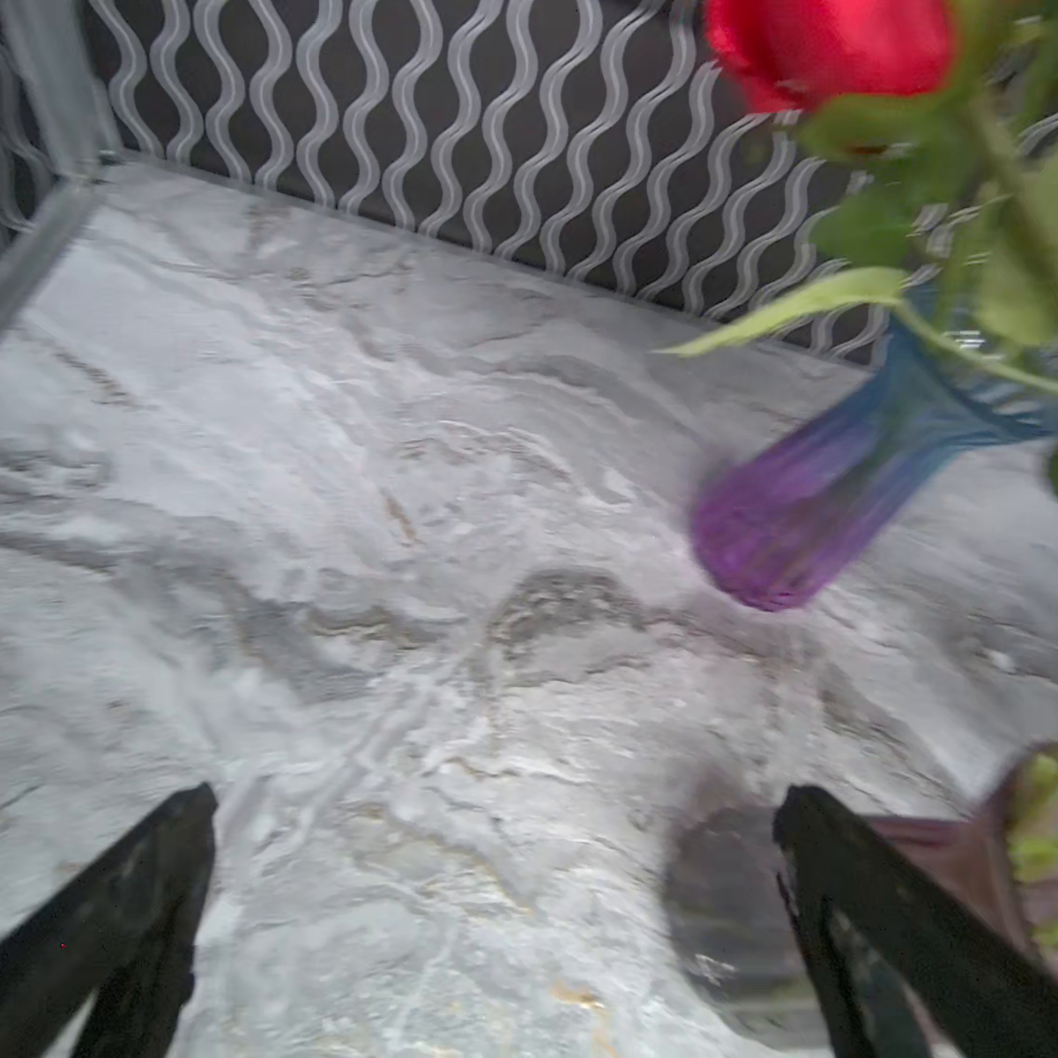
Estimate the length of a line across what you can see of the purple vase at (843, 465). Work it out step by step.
Actual span ≈ 22.1 cm
Opposite edges: (700, 562), (981, 373)
Apparent span = √((981 - 700)² + (562 - 373)²) = 339 px
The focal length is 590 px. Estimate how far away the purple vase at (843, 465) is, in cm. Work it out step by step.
Depth = focal length · actual span / apparent span = 590 · 22.1 / 339 = 38.5 cm
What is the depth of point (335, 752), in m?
0.34
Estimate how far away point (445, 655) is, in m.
0.38
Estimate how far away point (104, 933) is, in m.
0.07
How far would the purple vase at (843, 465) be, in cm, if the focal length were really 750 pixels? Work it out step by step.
Depth = focal length · actual span / apparent span = 750 · 22.1 / 339 = 48.9 cm
